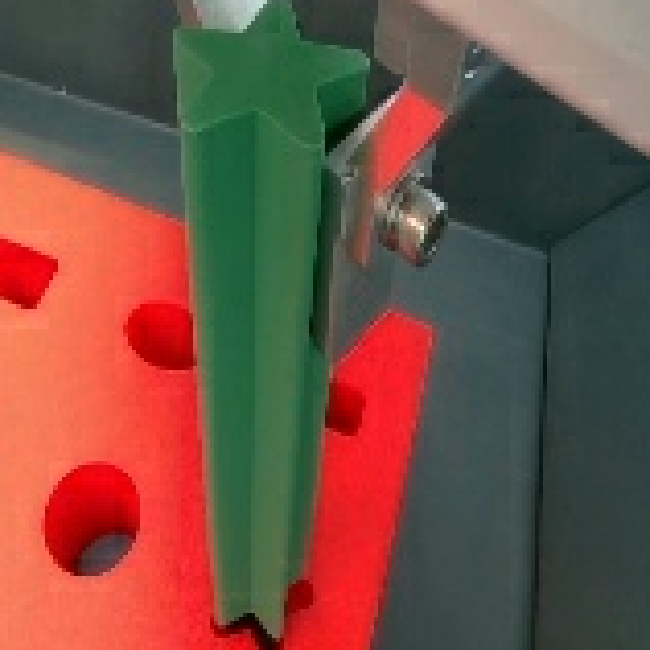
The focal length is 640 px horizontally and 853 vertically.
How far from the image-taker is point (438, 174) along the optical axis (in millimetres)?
388

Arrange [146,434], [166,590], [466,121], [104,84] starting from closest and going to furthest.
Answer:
[166,590] → [146,434] → [466,121] → [104,84]

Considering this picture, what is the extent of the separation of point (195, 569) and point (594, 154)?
27.3 centimetres

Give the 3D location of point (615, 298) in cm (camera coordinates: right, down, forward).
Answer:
(14.8, -0.9, 34.4)

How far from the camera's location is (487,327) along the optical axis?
0.366 m

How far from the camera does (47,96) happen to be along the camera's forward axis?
1.329ft

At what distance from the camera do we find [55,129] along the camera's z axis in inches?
15.44

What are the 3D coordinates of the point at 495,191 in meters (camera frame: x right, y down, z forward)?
(0.098, -0.057, 0.386)

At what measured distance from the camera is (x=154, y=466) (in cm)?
24.3

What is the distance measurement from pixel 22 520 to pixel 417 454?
18.4cm

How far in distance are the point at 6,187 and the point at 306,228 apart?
240 millimetres

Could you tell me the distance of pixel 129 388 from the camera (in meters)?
0.258

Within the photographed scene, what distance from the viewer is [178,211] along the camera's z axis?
0.374m

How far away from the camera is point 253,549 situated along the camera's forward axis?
187 mm

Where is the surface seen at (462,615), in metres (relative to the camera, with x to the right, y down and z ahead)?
(0.061, 0.098, 0.286)

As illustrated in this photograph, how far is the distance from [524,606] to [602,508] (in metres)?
0.047

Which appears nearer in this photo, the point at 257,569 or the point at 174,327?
the point at 257,569

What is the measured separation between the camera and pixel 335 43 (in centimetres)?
36.8

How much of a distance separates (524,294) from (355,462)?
6.66 inches

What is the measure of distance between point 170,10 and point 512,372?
24.5 centimetres

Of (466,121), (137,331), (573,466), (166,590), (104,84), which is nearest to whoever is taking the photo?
(166,590)

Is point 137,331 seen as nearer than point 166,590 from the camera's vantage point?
No

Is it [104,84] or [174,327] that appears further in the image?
[104,84]
